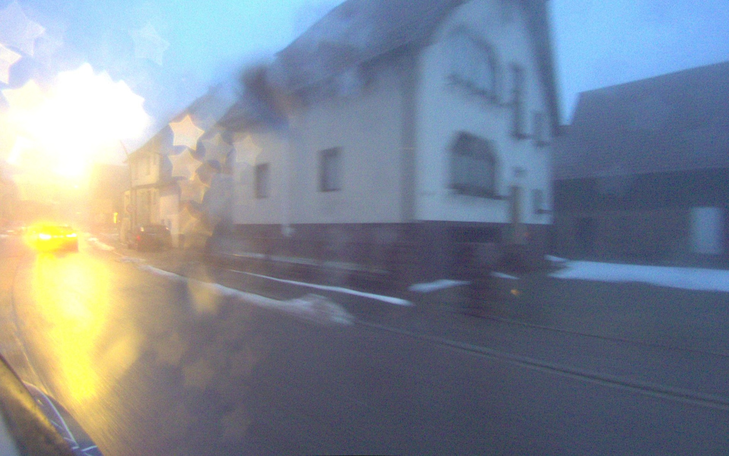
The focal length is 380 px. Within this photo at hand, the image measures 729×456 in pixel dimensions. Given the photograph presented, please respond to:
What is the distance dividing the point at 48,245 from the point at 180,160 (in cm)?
913

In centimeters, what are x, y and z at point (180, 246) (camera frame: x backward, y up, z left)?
(-2196, -109, 1035)

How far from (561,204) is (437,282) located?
1197 centimetres

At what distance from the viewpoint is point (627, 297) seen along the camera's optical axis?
812 cm

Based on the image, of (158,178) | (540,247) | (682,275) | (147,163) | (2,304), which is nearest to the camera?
(2,304)

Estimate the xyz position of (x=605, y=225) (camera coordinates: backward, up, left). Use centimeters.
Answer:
(-1691, 4, -1102)

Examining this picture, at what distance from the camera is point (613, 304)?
24.0 ft

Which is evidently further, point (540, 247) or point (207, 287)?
point (540, 247)

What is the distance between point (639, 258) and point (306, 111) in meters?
18.9

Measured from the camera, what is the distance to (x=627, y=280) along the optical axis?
10308 millimetres

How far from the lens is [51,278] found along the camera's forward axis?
1158 cm

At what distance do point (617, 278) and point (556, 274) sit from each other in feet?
5.09

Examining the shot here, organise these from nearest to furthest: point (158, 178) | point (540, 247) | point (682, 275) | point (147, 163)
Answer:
point (682, 275) → point (540, 247) → point (158, 178) → point (147, 163)

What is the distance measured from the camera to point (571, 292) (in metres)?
8.79

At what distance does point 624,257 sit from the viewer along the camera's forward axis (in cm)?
1602

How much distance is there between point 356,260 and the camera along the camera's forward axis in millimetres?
10395

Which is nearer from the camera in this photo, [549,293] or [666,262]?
[549,293]

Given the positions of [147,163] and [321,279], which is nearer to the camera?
[321,279]

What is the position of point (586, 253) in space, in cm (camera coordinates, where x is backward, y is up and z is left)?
(-1757, -121, -1057)

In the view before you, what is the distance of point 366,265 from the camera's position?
9.73 metres

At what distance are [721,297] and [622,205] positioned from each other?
962cm

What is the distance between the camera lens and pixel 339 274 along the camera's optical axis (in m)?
8.52

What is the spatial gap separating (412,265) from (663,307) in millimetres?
4627
